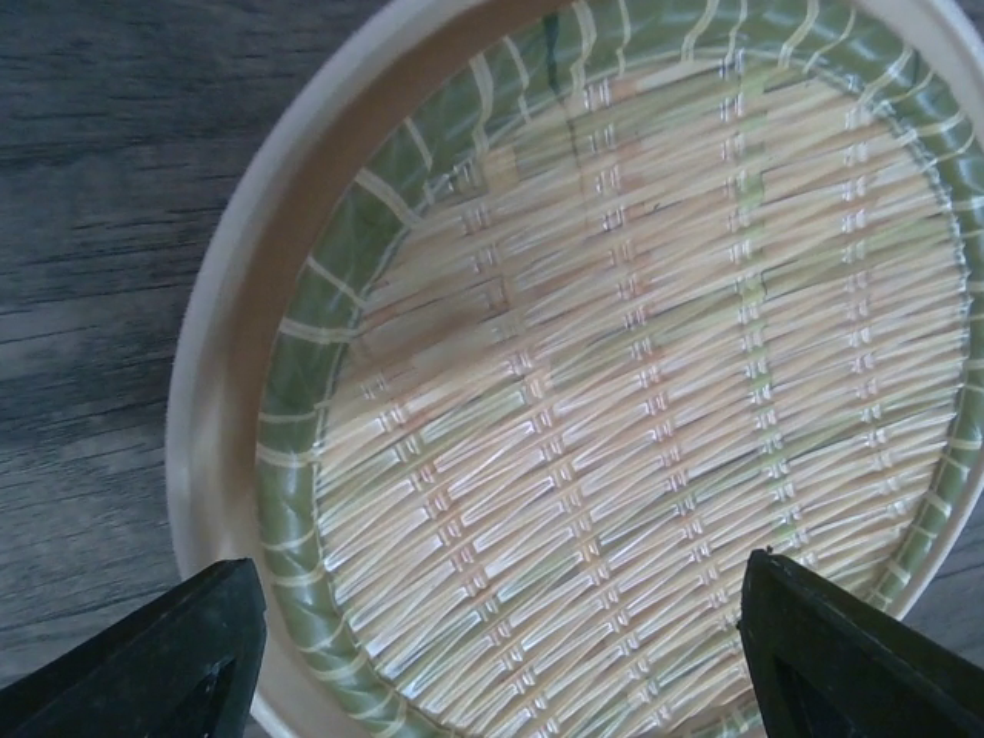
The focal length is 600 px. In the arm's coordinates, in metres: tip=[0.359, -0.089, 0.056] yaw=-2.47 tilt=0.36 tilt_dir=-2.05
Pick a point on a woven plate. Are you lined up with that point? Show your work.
Woven plate: at (631, 326)
Where the gripper would land: (455, 510)
Gap right in the picture ~ 0.041 m
Gap up in the picture ~ 0.034 m
Picture right, in the arm's axes = (cos(yaw), sin(yaw)) = (cos(-2.47), sin(-2.47)) = (-0.783, -0.622)
Picture up, in the arm's axes = (-sin(yaw), cos(yaw)) = (0.622, -0.783)
Move = gap right * picture right + gap up * picture up = 0.041 * (-0.783, -0.622) + 0.034 * (0.622, -0.783) = (-0.011, -0.052) m
Target = tip + move = (0.359, -0.089) + (-0.011, -0.052) = (0.348, -0.141) m
Length of the move = sqrt((-0.011)**2 + (-0.052)**2) = 0.053 m
Lined up (within 0.02 m)? 0.053 >= 0.02, so no
